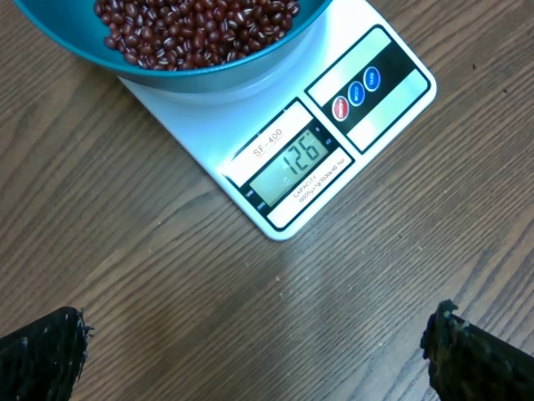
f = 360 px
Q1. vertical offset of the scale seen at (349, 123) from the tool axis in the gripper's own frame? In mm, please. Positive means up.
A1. +16

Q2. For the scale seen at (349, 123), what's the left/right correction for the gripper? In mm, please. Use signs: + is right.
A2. +57

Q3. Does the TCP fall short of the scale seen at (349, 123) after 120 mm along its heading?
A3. yes

